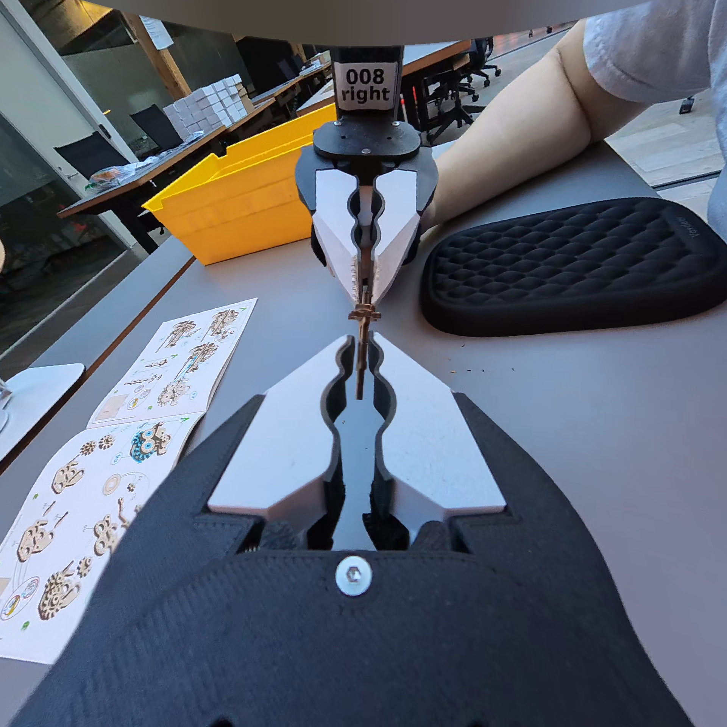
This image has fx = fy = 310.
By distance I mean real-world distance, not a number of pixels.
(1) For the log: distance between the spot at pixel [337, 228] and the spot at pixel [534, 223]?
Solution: 0.178 meters
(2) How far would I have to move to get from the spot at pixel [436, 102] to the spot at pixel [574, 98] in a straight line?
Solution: 3.857 meters
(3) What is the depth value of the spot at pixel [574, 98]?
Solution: 0.290 meters
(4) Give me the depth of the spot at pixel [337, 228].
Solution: 0.167 meters
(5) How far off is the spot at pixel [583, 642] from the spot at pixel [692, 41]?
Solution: 0.359 meters
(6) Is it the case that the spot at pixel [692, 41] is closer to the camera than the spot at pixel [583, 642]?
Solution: nope
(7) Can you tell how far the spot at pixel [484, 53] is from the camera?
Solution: 2.359 meters
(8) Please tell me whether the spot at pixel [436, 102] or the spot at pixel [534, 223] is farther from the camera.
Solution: the spot at pixel [436, 102]
